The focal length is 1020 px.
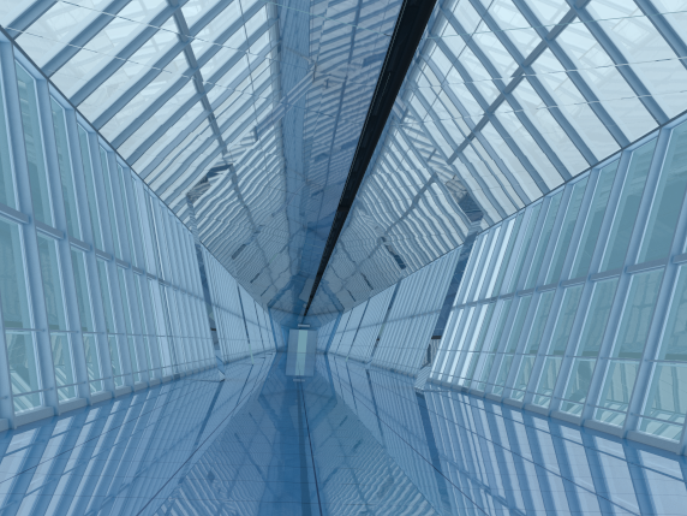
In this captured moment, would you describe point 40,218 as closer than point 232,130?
No

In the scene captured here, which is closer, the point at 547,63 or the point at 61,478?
the point at 61,478

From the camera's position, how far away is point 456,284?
26.5 meters

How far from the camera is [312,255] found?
111ft

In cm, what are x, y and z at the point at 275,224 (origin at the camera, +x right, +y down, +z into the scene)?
(-175, -94, 2735)

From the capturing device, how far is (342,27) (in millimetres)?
8944

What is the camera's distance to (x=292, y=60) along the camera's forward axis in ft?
34.8

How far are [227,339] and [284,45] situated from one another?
1385 inches

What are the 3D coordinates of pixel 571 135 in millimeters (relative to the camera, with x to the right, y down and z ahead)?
(3476, -1831, 15389)

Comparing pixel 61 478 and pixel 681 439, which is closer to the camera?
pixel 61 478

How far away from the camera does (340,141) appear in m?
14.2

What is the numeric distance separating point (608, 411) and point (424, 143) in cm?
1675

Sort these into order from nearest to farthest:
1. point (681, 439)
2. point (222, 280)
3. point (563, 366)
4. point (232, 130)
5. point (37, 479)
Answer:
point (37, 479) < point (681, 439) < point (232, 130) < point (563, 366) < point (222, 280)

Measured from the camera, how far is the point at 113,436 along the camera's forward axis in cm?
1076

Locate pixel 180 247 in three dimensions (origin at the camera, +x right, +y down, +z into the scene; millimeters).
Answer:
(-3903, -358, 25719)

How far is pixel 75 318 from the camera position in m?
15.1

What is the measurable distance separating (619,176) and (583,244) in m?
16.0

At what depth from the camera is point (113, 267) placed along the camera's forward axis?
19.2m

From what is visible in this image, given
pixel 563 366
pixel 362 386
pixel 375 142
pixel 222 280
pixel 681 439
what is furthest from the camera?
pixel 222 280

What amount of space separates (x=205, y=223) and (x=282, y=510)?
26.2m

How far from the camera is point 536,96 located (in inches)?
477

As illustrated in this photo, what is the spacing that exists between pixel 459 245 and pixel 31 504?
3082cm

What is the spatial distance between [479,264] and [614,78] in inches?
573
